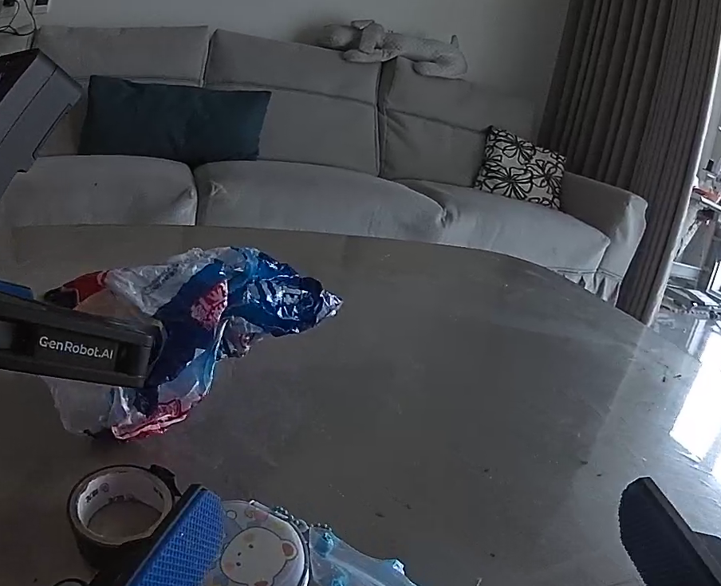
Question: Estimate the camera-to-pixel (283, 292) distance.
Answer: About 27.3 centimeters.

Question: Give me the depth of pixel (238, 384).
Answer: About 30.4 centimeters.

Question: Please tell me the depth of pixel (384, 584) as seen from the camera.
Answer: About 13.0 centimeters.

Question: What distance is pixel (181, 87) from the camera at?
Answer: About 148.0 centimeters.

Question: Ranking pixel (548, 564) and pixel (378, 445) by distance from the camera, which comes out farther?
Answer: Pixel (378, 445).

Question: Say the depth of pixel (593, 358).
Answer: About 44.6 centimeters.

